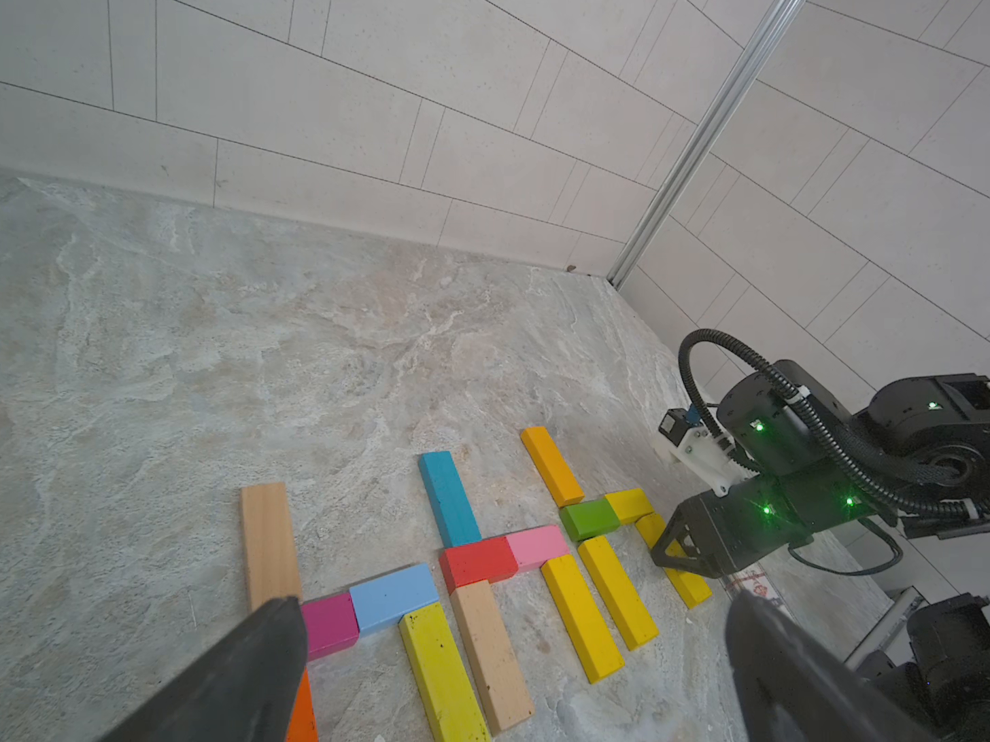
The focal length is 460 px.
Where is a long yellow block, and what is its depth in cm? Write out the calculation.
Pixel: (452, 709)
Edges: (418, 686), (465, 671)
Span in the image = √((465 − 418)² + (686 − 671)²) = 49 px
Physical span ≈ 3.1 cm
Distance from the camera = focal length × physical span / span in the image = 460 × 3.1 / 49 = 29.1 cm
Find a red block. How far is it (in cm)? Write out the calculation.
Pixel: (475, 562)
Edges: (442, 572), (513, 555)
Span in the image = √((513 − 442)² + (572 − 555)²) = 73 px
Physical span ≈ 6.3 cm
Distance from the camera = focal length × physical span / span in the image = 460 × 6.3 / 73 = 39.7 cm
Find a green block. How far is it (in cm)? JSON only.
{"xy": [588, 519], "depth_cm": 45.8}
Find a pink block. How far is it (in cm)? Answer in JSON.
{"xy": [330, 613], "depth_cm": 29.8}
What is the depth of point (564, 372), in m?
0.649
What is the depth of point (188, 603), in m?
0.269
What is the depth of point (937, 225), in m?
0.644
